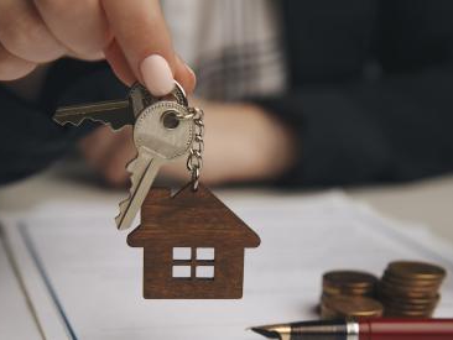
I'd like to know the distance between the gold coin located at (x=354, y=306) and the key located at (x=116, y=108). The distance is about 12.9 cm.
Tell me the distance from the camera to pixel (x=218, y=213). 43.2 cm from the camera.
Depth of the gold coin located at (x=354, y=306) from the viewer? Around 47.2 cm.
